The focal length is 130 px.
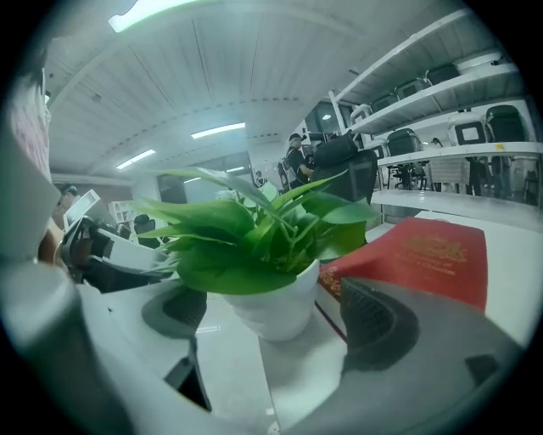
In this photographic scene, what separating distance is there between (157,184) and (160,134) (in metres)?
2.49

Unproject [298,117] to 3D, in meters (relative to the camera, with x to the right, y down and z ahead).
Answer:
(0.990, -3.163, 3.523)

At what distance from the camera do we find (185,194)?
14.790ft

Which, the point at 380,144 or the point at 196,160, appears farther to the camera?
the point at 196,160

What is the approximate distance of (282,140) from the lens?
489.1 centimetres

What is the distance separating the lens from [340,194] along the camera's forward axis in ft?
2.31

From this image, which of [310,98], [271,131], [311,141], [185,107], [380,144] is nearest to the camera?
[380,144]

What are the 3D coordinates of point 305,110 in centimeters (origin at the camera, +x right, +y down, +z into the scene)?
(112.9, -311.5, 309.9)

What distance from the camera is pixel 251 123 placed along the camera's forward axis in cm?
342.4

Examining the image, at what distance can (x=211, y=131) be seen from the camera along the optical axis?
8.830 ft

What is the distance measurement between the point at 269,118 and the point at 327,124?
4263mm

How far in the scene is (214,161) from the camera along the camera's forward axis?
4494 mm

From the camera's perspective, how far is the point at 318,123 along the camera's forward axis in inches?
213.82

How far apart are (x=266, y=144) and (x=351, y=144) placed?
489.4 cm

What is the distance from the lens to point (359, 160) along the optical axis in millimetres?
557

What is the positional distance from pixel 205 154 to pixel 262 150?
216.6 centimetres

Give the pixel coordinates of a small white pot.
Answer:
(275,310)

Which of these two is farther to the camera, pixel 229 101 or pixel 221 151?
pixel 221 151
